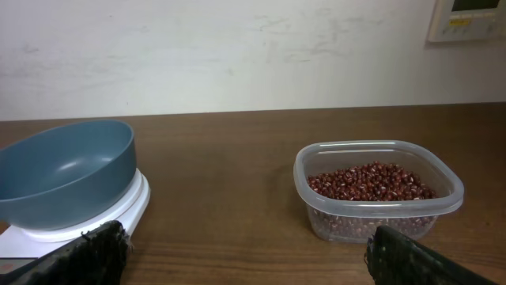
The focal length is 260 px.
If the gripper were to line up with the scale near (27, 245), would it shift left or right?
left

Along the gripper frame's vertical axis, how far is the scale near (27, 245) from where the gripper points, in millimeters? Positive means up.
-150

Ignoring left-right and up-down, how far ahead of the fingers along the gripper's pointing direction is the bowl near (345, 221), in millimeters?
125

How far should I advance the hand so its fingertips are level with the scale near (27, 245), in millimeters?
135

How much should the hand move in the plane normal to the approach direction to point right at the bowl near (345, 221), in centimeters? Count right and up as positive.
(+9.2, -10.4)

